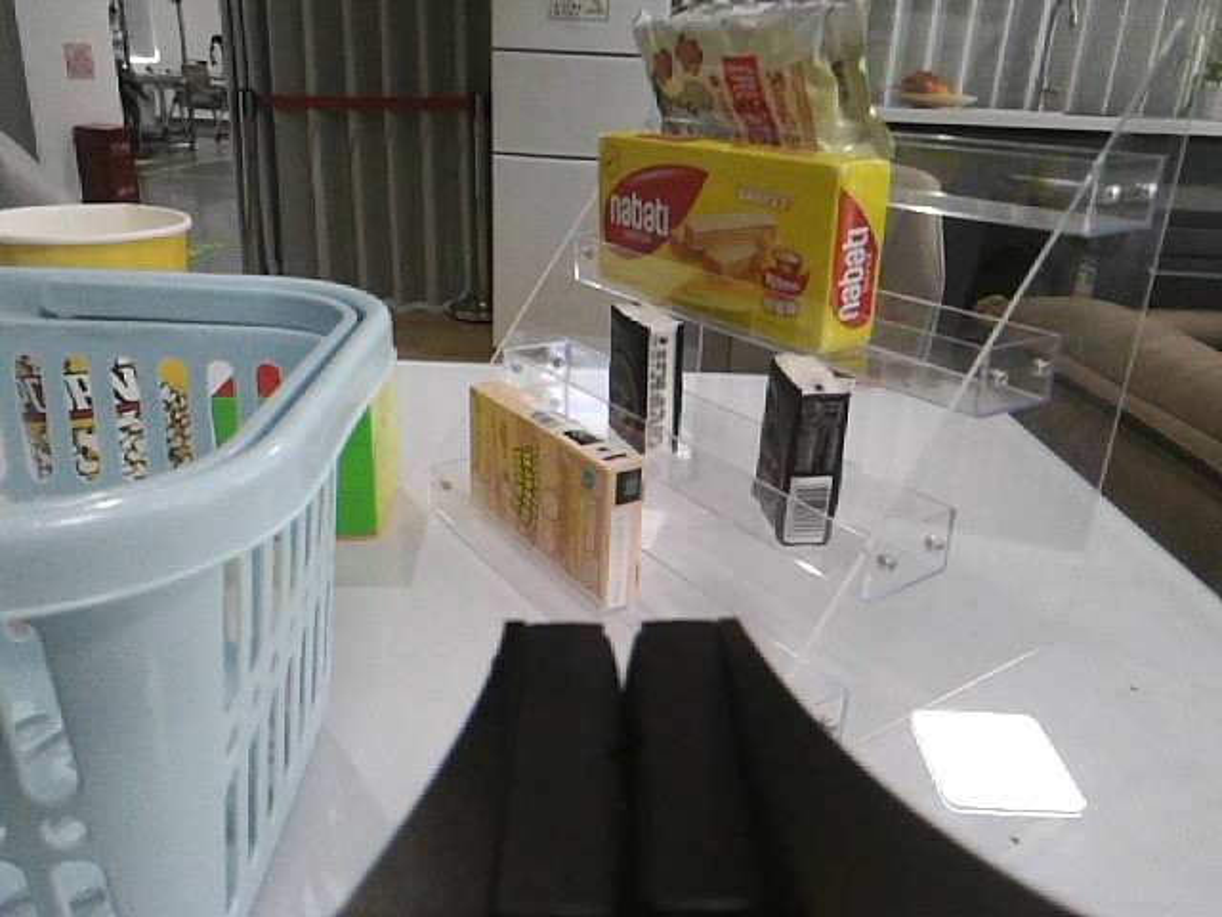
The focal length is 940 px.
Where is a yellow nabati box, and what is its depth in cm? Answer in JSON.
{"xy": [757, 239], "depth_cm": 48.6}
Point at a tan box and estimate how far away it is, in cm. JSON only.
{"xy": [554, 478], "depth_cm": 51.9}
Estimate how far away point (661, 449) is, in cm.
50.5
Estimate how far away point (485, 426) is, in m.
0.576
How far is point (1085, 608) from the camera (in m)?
0.536
